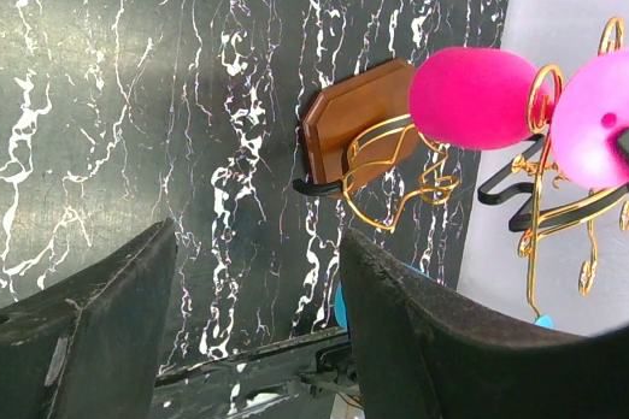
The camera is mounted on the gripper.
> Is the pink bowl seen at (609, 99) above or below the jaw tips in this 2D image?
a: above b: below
a
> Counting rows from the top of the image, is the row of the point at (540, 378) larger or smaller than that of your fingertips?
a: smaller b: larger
b
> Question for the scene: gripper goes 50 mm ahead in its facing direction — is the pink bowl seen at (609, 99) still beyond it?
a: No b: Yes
b
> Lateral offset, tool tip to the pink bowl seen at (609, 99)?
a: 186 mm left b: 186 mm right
b
